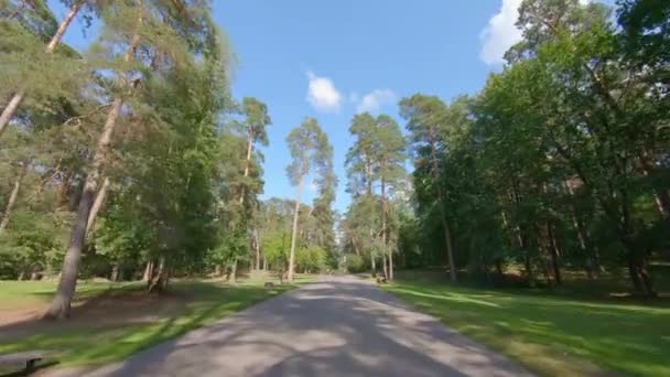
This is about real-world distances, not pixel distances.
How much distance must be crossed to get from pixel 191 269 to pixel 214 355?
570 inches

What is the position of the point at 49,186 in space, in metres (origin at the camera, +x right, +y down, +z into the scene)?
(-11.37, -0.07, 14.70)

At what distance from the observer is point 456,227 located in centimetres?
3531

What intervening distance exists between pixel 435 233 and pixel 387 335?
31.0 meters

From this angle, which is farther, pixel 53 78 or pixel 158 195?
pixel 158 195

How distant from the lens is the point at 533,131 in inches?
872

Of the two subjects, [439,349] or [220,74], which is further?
[220,74]

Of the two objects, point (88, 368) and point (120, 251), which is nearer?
point (88, 368)

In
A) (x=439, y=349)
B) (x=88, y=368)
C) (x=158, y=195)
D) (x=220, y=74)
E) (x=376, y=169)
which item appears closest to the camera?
(x=88, y=368)

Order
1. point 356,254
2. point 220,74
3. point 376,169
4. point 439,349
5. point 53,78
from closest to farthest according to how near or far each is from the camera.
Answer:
point 439,349 → point 53,78 → point 220,74 → point 376,169 → point 356,254

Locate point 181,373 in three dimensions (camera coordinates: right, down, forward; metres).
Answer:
(-2.00, 2.40, 4.80)

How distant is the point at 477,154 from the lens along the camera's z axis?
95.2 ft

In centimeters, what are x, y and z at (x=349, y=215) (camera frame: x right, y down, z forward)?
(161, 293, 4009)

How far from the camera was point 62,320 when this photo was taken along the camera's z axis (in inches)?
381

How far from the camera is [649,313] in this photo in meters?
11.9

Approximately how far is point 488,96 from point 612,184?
408 inches

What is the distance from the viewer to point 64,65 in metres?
8.90

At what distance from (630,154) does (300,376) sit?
22411 millimetres

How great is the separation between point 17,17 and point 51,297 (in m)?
10.6

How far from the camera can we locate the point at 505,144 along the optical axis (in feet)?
80.2

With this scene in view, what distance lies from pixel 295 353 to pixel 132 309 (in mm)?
8654

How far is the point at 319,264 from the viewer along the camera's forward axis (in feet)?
215

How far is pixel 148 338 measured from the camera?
6.89 metres
